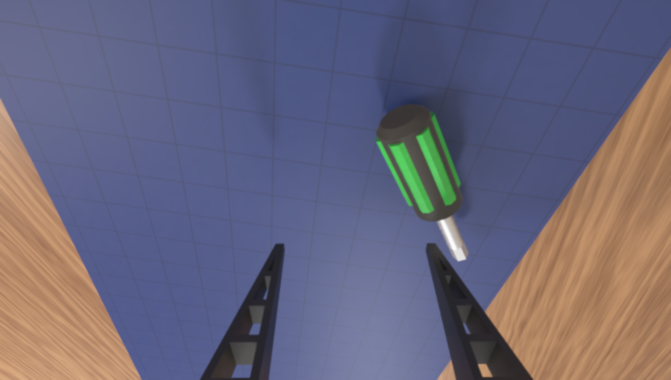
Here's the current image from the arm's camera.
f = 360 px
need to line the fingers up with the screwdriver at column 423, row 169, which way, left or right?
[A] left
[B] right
B
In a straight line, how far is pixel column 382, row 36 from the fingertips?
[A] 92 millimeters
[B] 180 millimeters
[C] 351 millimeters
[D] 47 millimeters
A
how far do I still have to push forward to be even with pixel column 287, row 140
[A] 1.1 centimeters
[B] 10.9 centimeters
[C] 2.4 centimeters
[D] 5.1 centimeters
C
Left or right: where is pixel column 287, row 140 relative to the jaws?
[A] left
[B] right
A
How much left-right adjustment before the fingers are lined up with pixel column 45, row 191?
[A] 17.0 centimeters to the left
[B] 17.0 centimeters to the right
A
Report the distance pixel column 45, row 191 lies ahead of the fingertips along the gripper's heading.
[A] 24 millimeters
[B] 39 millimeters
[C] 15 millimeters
B
